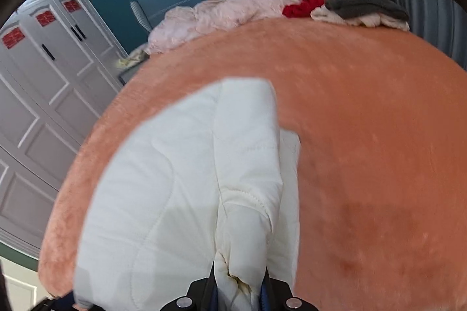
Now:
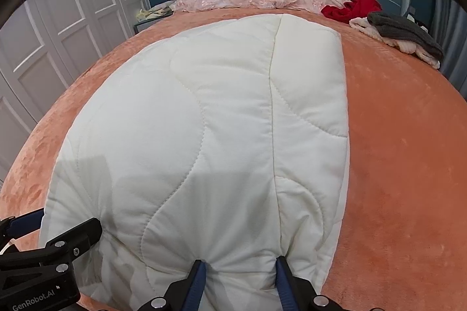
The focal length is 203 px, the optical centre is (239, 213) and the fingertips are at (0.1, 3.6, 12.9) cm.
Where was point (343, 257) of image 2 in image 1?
[315, 264]
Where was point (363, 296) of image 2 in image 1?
[339, 298]
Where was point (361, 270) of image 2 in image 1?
[334, 274]
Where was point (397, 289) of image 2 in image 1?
[374, 286]
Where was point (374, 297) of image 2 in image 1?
[351, 297]
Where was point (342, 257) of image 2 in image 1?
[314, 264]
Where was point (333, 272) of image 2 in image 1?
[304, 278]
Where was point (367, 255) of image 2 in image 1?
[339, 261]
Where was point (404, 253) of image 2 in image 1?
[380, 251]
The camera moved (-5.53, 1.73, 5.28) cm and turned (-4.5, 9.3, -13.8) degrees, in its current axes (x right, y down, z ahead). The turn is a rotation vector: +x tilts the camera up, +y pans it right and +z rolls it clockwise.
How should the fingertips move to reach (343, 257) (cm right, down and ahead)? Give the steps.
In image 1: (315, 264)
Lens distortion: too large to triangulate
Estimated depth ≈ 15.9 cm
Right of the camera ≈ 9.2 cm
Down from the camera ≈ 3.9 cm
Offset = (right, down, depth) - fingertips = (9.2, 3.9, 15.9) - (0.1, 3.6, 12.9) = (9.1, 0.3, 3.0) cm
Between the fingers? no
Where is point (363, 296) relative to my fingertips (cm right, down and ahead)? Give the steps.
In image 1: (339, 298)
Lens distortion: too large to triangulate
Estimated depth ≈ 14.1 cm
Right of the camera ≈ 10.8 cm
Down from the camera ≈ 7.3 cm
Offset = (right, down, depth) - fingertips = (10.8, 7.3, 14.1) - (0.1, 3.6, 12.9) = (10.7, 3.7, 1.2) cm
Between the fingers? no
